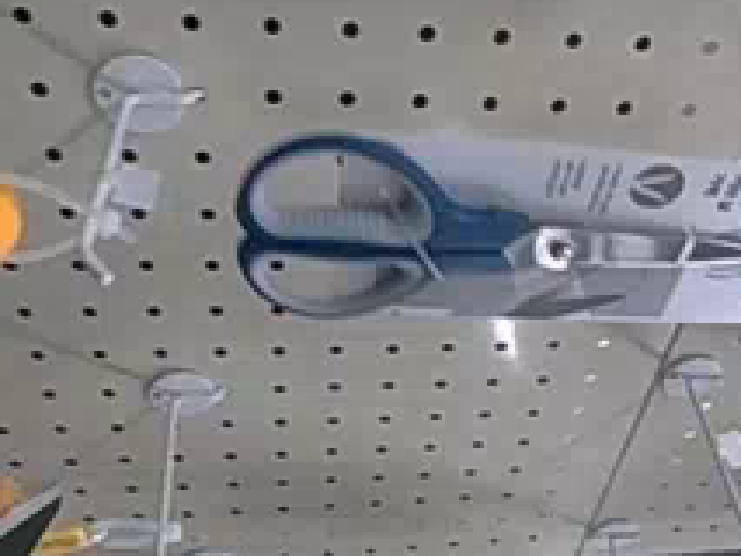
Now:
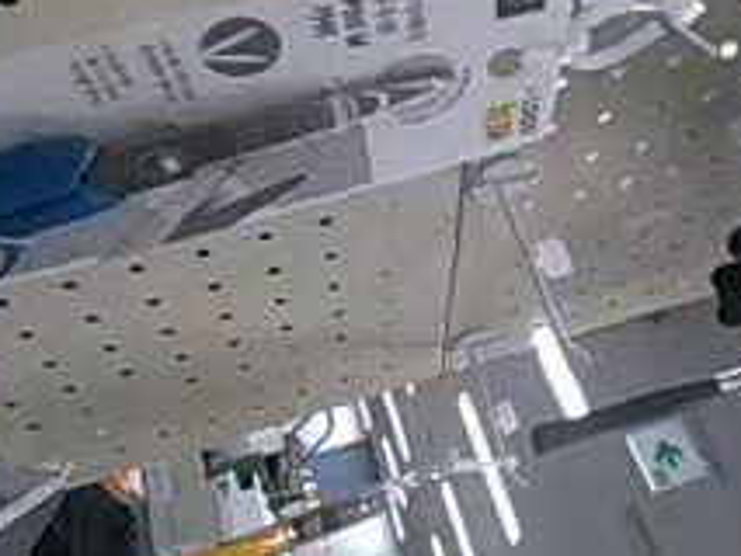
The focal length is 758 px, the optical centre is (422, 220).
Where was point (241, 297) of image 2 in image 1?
[451, 432]
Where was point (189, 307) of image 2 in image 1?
[409, 430]
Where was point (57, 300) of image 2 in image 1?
[320, 397]
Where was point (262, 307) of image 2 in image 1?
[462, 446]
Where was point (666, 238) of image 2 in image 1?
out of view
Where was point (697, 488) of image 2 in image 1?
out of view
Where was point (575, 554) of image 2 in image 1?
out of view
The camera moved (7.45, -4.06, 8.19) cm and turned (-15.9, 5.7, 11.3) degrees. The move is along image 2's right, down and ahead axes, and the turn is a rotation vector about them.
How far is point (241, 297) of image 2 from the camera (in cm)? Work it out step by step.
Match in image 1: (451, 432)
Lens distortion: small
With the camera's turn undone = (451, 432) rotated by (15.9, -5.7, -11.3) degrees = (395, 215)
Disparity in x = 395 - 241 = 154 px
Pixels from centre = 395 - 422 = -27 px
Depth = (focal length * move right - pixels from centre * move ahead) / disparity = (758 * 7.45 - (-27) * 8.19) / 154 = (5647.1 - (-221.13)) / 154 = 5868.23 / 154 = 38.1 cm
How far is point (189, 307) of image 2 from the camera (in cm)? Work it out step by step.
Match in image 1: (409, 430)
Lens distortion: small
With the camera's turn undone = (409, 430) rotated by (15.9, -5.7, -11.3) degrees = (355, 222)
Disparity in x = 355 - 189 = 166 px
Pixels from centre = 355 - 422 = -67 px
Depth = (focal length * move right - pixels from centre * move ahead) / disparity = (758 * 7.45 - (-67) * 8.19) / 166 = (5647.1 - (-548.73)) / 166 = 6195.83 / 166 = 37.3 cm
